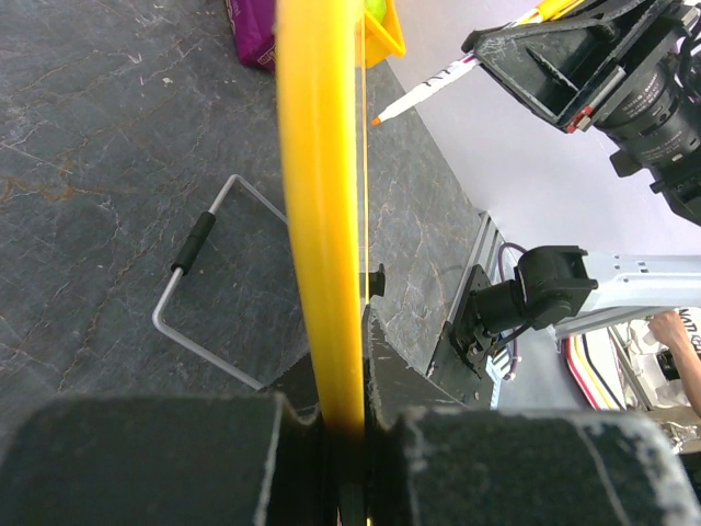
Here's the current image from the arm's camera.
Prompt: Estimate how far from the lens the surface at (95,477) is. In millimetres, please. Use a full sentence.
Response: In this image, the depth of the surface at (95,477) is roughly 30 millimetres.

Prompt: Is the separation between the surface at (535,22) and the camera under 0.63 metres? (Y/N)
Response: Y

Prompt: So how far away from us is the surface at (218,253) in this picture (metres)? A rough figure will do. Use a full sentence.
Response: The surface at (218,253) lies at roughly 0.30 metres from the camera.

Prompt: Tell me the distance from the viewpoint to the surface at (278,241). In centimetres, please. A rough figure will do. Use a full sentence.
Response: The distance from the camera to the surface at (278,241) is 35 centimetres.

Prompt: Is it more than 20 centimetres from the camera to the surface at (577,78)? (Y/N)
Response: Y

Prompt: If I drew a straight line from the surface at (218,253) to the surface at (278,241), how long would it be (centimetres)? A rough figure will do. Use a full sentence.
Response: The distance of the surface at (218,253) from the surface at (278,241) is about 6 centimetres.

